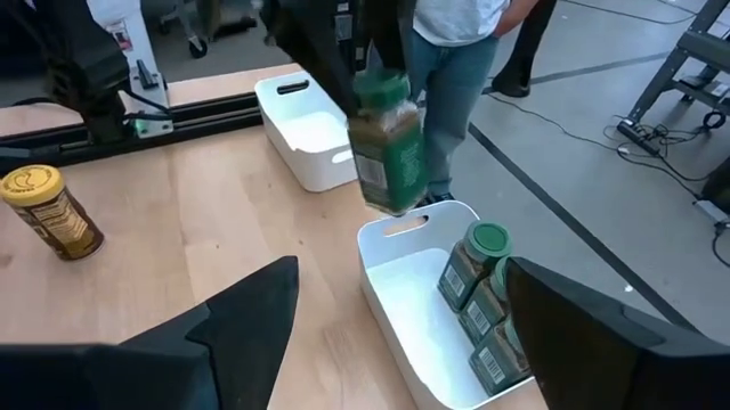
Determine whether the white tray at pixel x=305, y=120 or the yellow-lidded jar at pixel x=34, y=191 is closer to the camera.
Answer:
yellow-lidded jar
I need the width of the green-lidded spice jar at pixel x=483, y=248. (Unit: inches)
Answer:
1.6
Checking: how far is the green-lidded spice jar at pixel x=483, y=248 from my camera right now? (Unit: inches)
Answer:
13.4
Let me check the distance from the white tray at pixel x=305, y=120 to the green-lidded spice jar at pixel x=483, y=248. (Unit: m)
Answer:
0.408
